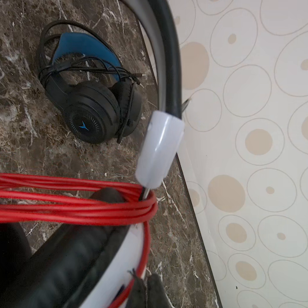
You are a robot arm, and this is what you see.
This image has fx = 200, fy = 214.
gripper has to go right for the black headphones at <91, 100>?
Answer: no
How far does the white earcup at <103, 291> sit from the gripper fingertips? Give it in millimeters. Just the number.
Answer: 19
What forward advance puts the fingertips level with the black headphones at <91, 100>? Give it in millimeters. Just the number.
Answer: 261
